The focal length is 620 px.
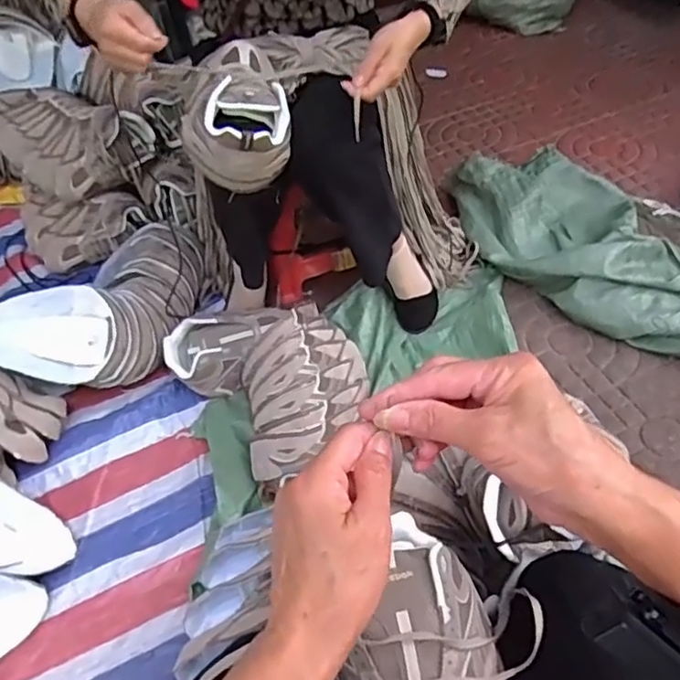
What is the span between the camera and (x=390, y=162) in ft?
3.474

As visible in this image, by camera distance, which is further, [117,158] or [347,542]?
[117,158]

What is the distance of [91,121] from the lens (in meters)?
1.287

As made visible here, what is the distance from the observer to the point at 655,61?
1.815 m

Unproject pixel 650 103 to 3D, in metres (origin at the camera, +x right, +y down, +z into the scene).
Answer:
(0.839, -0.639, 1.678)

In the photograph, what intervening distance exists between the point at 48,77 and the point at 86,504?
43.01 inches

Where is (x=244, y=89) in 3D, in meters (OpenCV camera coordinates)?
(-0.125, -0.329, 0.815)

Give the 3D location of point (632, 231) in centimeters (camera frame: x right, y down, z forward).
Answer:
(57.4, -21.3, 122.0)

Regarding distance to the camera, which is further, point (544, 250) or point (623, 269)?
point (544, 250)

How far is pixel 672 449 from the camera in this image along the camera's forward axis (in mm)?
1015

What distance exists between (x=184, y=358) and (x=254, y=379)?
18.2cm

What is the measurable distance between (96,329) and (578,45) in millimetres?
1688

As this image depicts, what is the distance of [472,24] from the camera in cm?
201.3

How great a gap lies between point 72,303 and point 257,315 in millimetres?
329

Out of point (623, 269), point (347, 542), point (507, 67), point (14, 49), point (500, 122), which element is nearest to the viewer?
point (347, 542)

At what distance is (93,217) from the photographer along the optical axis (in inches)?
53.62

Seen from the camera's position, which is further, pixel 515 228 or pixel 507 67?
pixel 507 67

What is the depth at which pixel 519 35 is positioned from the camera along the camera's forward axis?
199.7cm

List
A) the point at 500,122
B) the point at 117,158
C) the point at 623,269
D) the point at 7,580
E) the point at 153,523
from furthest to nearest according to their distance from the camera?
the point at 500,122
the point at 117,158
the point at 623,269
the point at 153,523
the point at 7,580

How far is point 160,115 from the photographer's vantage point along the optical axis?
133.2 cm

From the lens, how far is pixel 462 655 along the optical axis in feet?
1.717

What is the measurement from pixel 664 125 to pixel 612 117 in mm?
128

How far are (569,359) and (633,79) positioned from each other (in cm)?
106.9
